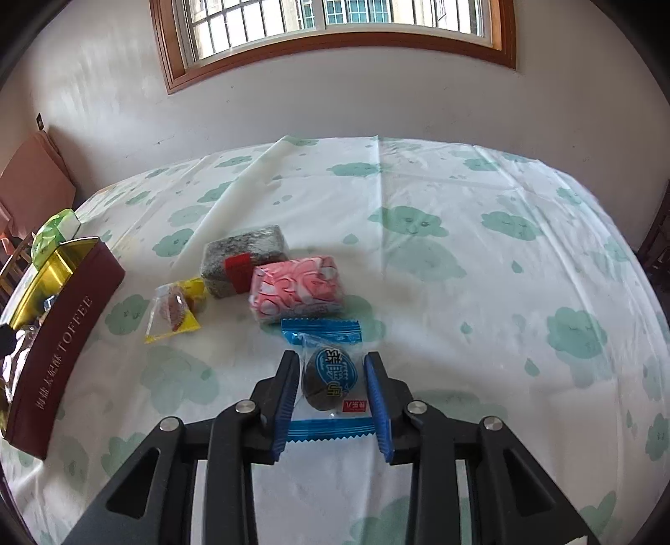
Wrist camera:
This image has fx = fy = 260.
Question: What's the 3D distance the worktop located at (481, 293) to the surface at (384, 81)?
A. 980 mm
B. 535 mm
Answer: A. 980 mm

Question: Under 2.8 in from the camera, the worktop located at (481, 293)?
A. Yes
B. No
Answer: B. No

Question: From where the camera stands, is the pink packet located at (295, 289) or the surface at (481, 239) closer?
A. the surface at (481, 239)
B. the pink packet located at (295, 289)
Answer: B. the pink packet located at (295, 289)

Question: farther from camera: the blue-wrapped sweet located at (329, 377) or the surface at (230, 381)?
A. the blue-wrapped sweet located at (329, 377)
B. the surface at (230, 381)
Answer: B. the surface at (230, 381)

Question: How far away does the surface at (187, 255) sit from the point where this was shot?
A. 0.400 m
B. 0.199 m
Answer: B. 0.199 m

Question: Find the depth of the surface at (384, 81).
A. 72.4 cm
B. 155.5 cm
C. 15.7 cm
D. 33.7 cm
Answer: A. 72.4 cm

